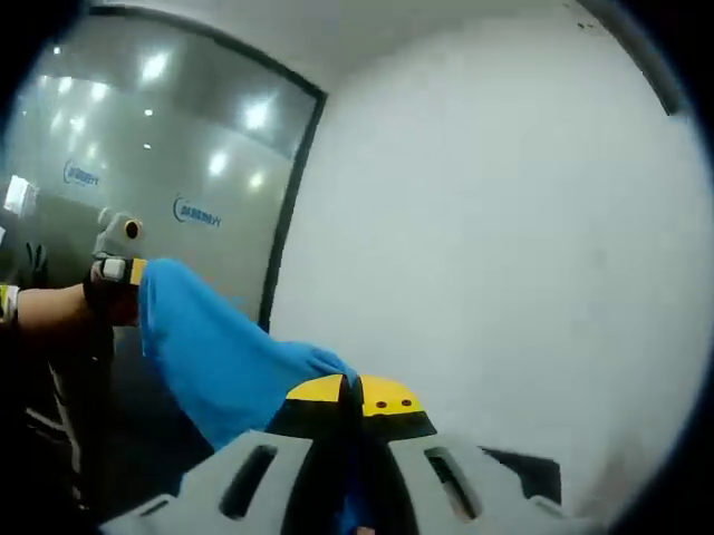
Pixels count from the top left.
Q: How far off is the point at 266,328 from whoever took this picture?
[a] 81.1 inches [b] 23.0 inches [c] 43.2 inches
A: c
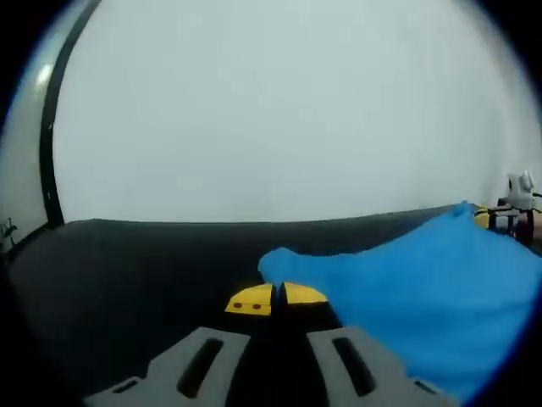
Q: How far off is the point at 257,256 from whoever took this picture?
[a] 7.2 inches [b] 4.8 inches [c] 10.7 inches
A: a
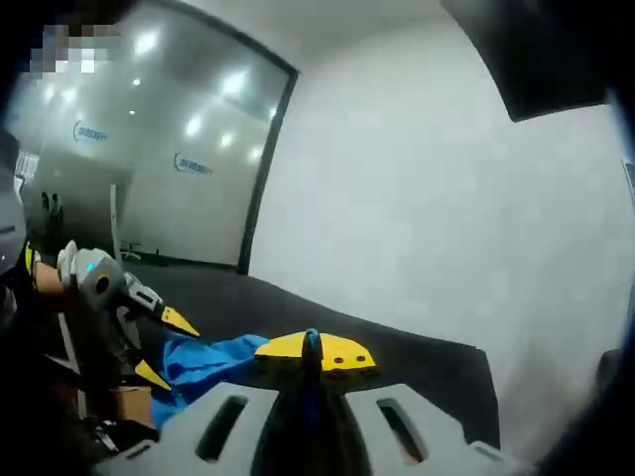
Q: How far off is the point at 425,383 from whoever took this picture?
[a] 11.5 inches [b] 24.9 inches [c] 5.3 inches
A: a
